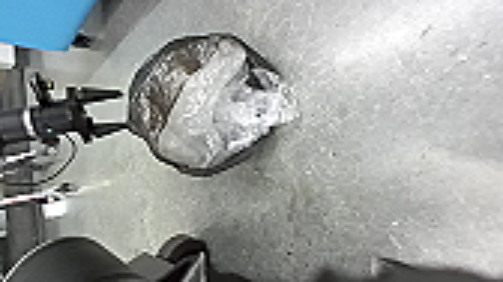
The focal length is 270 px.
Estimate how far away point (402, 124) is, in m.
0.420
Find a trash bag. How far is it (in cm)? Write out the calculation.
Location: (211, 100)
Endpoints: (152, 144), (258, 57)
Apparent size = sqrt((258 - 152)**2 + (144 - 57)**2) = 137 px
Physical size ~ 26.2 cm
Depth = focal length * physical size / apparent size = 270 * 26.2 / 137 = 51.6 cm
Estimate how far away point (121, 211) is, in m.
1.123
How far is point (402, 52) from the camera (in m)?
0.420
